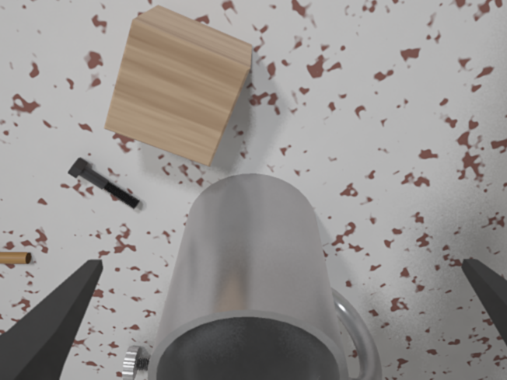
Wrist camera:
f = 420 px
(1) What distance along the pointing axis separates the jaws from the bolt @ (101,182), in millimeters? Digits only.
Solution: 84
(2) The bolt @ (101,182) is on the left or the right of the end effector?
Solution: left
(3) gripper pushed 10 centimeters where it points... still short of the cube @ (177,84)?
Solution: no
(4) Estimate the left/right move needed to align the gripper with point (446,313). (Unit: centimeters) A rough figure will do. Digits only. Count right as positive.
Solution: 11
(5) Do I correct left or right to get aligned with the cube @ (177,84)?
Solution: left
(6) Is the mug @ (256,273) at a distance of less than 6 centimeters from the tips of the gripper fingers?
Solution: yes
